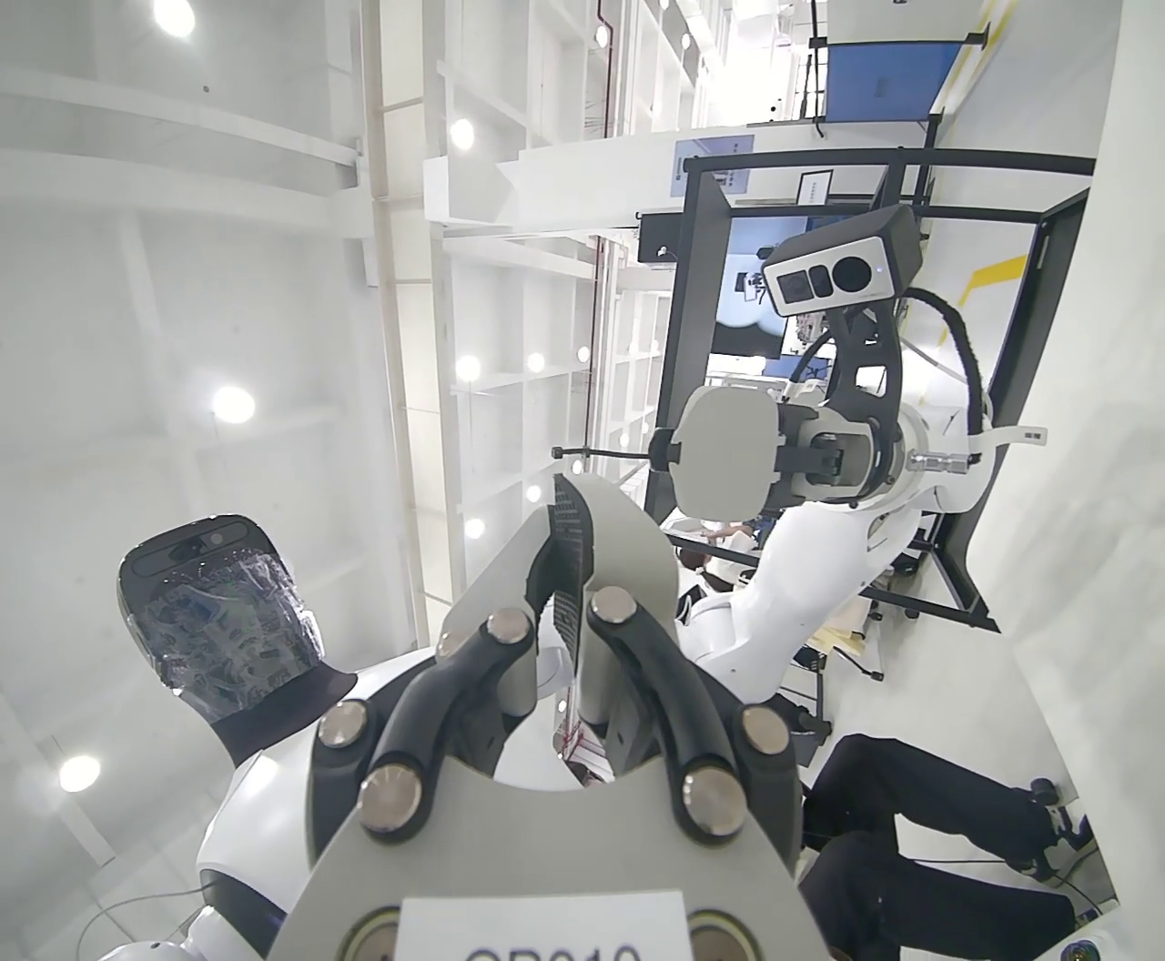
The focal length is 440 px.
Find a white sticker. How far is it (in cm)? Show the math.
Position in the image: (644, 925)
Opposite edges: (400, 925), (686, 925)
Apparent size = 686 - 400 = 286 px
True size ≈ 3.1 cm
Distance from the camera = focal length × true size / apparent size = 440 × 3.1 / 286 = 4.8 cm
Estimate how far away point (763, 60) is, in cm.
384.7
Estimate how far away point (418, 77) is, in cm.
269.3
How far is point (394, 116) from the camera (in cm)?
283.9
